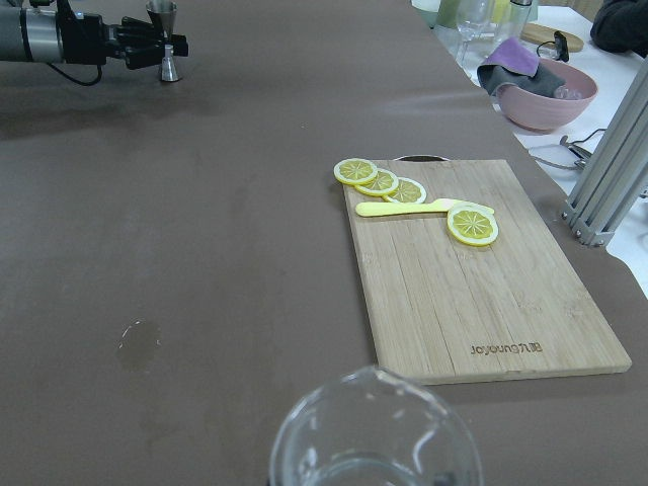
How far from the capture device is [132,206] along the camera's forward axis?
569mm

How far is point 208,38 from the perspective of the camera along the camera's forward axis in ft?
3.067

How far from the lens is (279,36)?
96.4cm

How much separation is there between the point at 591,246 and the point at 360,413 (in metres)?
0.374

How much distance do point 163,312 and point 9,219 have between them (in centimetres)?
23.8

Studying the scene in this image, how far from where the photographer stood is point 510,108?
3.041ft

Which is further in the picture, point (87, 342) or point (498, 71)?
point (498, 71)

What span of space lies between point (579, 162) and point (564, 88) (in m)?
0.206

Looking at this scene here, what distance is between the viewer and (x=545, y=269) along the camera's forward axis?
20.35 inches

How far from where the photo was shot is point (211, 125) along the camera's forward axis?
71.1cm

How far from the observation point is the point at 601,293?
0.513 meters

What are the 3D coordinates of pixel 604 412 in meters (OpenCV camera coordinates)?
(0.250, 0.153, 0.417)

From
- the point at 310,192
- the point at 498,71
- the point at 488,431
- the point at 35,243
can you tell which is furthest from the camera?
the point at 498,71

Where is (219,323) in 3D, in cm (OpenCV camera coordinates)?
(-10.4, 8.0, 45.7)

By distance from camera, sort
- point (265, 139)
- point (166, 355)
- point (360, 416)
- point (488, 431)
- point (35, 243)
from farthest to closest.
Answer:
point (265, 139) > point (35, 243) > point (166, 355) > point (488, 431) > point (360, 416)

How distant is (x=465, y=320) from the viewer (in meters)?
0.460

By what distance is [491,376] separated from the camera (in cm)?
42.2

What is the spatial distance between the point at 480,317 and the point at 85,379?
14.53 inches

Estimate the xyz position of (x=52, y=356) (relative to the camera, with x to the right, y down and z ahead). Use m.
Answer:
(-0.245, 0.103, 0.419)

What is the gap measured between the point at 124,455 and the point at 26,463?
0.071 meters

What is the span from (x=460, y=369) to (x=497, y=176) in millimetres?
316

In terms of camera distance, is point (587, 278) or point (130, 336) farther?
point (587, 278)

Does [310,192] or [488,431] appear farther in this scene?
[310,192]
